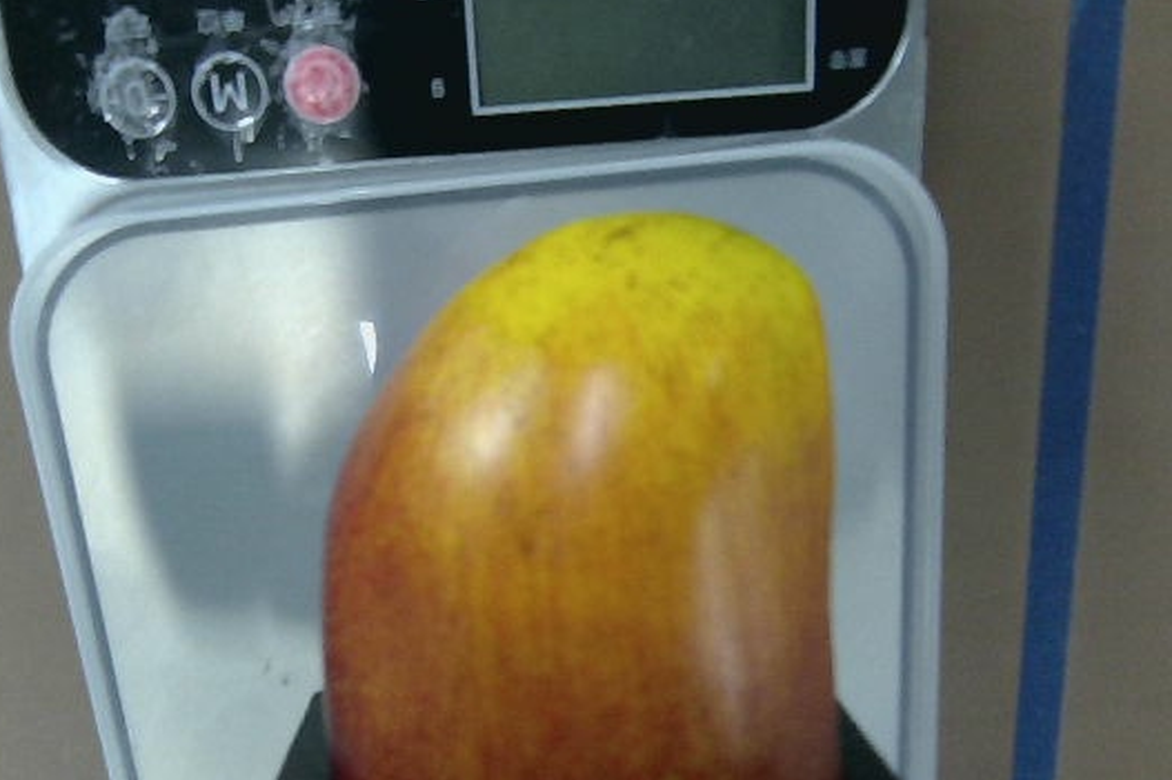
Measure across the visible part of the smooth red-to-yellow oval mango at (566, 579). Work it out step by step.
Real size ≈ 6.1 cm
Endpoints: (328, 586), (826, 573)
Apparent size = √((826 − 328)² + (586 − 573)²) = 498 px
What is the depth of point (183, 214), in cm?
15.5
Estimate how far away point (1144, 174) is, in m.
0.192
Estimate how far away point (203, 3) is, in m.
0.155
